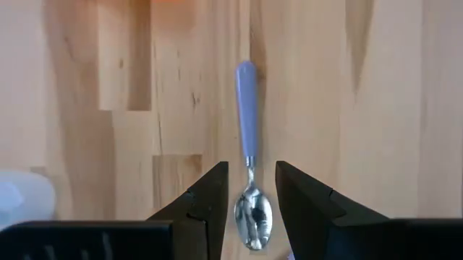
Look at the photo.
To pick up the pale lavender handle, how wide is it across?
0.7 inches

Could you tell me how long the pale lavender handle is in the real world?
3.4 inches

